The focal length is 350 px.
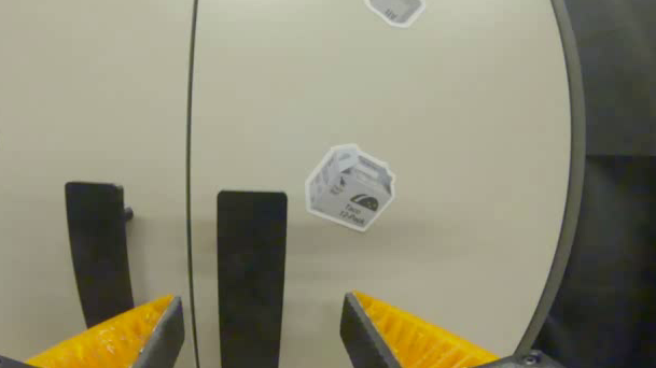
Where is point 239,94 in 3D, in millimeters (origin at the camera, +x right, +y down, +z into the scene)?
(-45, -53, 169)

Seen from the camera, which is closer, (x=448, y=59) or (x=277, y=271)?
(x=277, y=271)

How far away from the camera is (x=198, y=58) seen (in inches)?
6.36

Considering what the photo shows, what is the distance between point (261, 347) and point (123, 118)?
15.7cm

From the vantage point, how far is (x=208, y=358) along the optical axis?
188 millimetres

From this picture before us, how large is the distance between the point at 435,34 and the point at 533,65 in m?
0.086

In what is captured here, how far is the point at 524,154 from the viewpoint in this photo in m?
0.209

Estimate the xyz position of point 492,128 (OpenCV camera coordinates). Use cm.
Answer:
(10.7, -3.7, 20.1)

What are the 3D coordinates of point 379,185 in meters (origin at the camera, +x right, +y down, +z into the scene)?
(0.029, 0.001, 0.190)

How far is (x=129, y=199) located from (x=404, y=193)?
153 millimetres

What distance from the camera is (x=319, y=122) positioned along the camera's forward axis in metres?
0.179

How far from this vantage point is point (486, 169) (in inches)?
8.01

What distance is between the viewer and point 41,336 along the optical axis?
0.163 metres

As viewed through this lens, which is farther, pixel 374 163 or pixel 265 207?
pixel 374 163

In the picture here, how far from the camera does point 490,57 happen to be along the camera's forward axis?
195mm

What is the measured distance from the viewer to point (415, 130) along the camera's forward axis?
190 mm

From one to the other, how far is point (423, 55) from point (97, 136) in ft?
0.634

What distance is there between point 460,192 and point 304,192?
96 mm

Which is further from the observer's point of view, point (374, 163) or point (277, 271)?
point (374, 163)

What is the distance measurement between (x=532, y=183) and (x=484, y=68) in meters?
0.094

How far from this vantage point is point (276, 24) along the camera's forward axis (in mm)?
167
